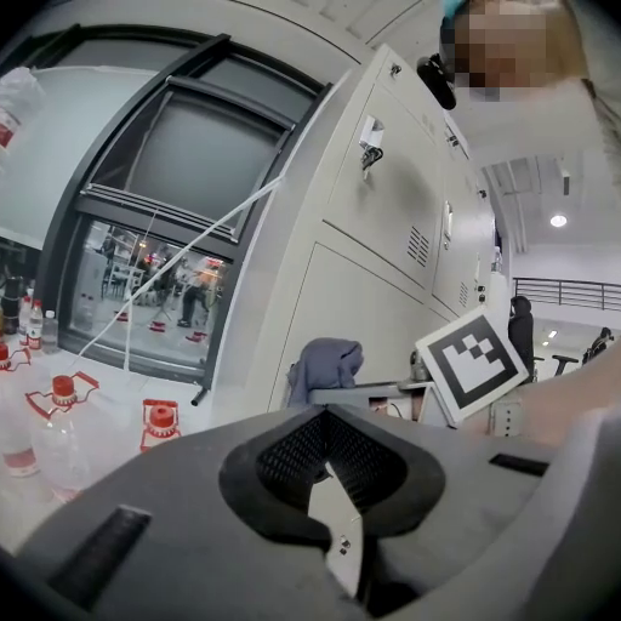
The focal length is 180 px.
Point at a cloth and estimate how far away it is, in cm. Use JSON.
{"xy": [323, 364], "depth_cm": 17.9}
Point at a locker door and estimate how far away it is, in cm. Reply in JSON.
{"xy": [391, 208], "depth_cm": 27.9}
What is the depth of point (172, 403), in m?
0.426
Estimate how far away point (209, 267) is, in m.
0.760
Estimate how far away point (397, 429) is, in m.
0.069
